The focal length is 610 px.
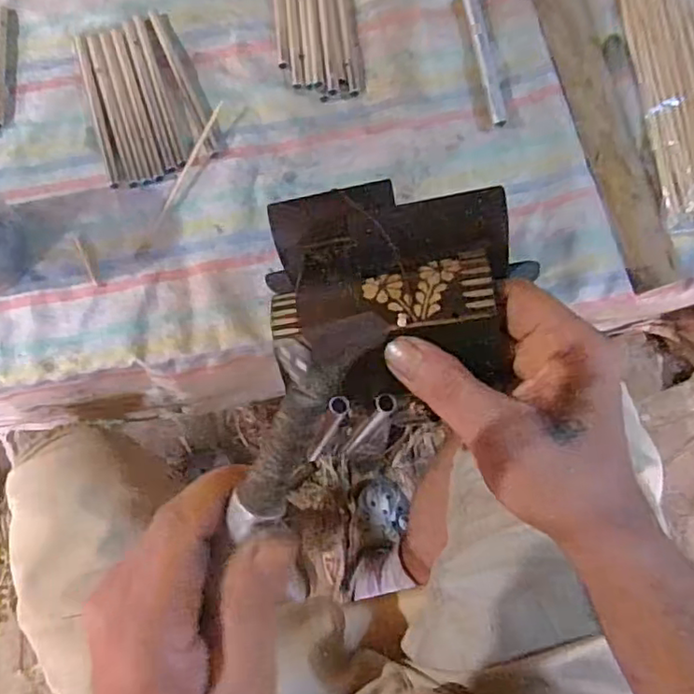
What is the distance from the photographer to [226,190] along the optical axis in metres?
0.457

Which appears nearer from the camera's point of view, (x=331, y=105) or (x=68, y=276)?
(x=68, y=276)

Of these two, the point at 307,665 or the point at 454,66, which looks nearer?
the point at 307,665

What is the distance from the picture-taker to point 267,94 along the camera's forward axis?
0.478 m

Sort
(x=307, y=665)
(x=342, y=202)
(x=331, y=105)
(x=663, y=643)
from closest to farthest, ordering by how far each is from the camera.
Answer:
(x=663, y=643) → (x=342, y=202) → (x=307, y=665) → (x=331, y=105)

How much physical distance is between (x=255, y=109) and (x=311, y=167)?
0.065 m

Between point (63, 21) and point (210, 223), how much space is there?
7.86 inches

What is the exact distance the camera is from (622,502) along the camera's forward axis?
258 mm

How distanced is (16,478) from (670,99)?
56.6 centimetres

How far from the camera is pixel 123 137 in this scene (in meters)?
0.457

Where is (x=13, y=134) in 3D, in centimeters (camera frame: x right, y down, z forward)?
(-25.2, -15.8, 45.6)

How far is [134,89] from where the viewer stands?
1.532 ft

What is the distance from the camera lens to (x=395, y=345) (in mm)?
275

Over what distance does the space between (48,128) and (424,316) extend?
35.3 centimetres

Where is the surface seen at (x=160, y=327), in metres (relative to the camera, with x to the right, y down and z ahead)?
(-0.133, -0.012, 0.424)

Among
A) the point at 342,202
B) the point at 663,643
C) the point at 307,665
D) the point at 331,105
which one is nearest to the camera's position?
the point at 663,643

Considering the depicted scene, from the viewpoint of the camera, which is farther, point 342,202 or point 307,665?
point 307,665

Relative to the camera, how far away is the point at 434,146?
476 millimetres

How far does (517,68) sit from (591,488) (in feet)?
1.199

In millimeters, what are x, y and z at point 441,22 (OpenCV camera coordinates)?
(69, -245, 498)

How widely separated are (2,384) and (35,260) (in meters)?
0.092

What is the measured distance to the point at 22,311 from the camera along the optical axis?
421 millimetres

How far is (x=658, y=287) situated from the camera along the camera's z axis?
461 millimetres
